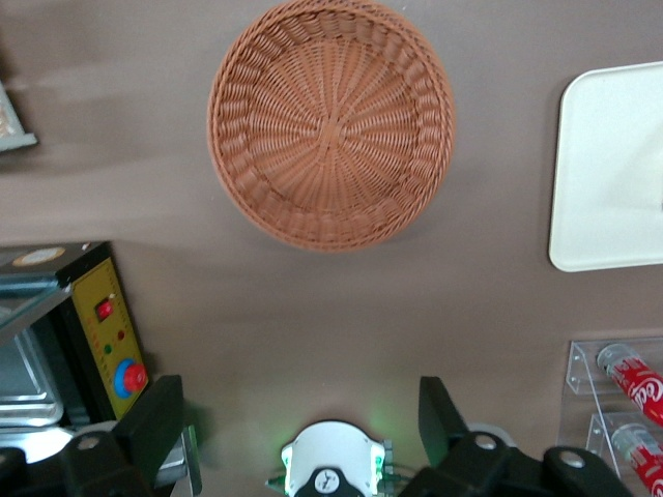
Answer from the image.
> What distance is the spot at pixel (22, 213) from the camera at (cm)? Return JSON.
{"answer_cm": 59.1}
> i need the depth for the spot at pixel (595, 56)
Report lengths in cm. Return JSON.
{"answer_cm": 47.8}
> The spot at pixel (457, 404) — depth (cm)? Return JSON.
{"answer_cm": 68.8}
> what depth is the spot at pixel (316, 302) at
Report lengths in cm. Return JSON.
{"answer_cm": 62.4}
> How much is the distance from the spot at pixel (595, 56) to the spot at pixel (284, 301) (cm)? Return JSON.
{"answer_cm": 52.1}
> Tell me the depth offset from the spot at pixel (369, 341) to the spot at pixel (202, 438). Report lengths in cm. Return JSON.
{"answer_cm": 9.9}
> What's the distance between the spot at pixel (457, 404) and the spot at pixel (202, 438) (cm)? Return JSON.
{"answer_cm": 46.9}
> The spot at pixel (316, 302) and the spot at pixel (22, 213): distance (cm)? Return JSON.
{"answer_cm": 45.6}
